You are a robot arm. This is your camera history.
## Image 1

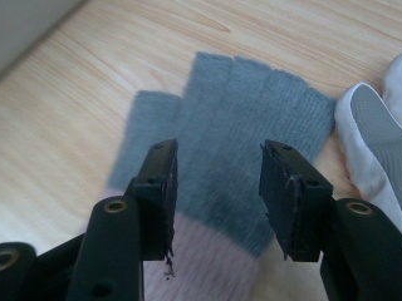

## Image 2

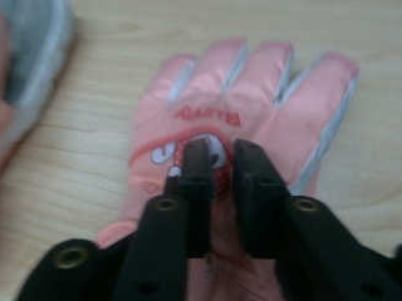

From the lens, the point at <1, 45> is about 5.8 inches away.
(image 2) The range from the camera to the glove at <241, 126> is 5.3 inches.
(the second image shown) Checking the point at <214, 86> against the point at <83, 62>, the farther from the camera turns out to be the point at <83, 62>.
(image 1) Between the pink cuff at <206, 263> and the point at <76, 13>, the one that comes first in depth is the pink cuff at <206, 263>.
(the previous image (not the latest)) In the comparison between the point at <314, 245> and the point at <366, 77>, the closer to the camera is the point at <314, 245>.
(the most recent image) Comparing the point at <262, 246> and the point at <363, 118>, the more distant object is the point at <363, 118>.
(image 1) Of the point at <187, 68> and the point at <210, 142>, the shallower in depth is the point at <210, 142>.
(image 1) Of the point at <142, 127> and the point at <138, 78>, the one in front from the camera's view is the point at <142, 127>.
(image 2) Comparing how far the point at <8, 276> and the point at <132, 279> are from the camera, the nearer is the point at <132, 279>.
